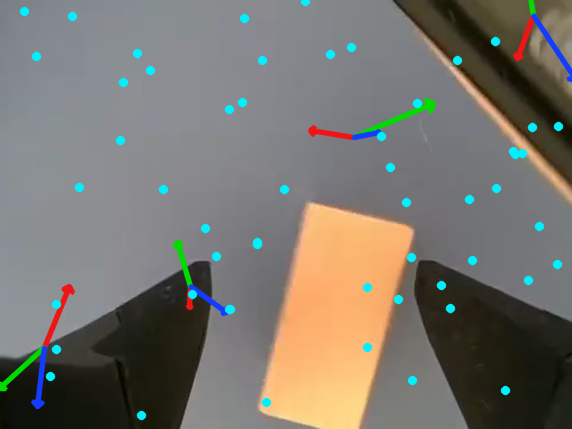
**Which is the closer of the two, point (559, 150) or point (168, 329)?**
point (168, 329)

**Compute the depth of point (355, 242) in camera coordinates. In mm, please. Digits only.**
117

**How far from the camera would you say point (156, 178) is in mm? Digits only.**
139

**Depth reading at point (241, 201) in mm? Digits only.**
137

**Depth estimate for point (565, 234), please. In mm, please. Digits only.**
131

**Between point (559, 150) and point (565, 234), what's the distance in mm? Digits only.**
28

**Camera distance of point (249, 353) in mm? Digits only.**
141

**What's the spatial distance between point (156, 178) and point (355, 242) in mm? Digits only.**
74

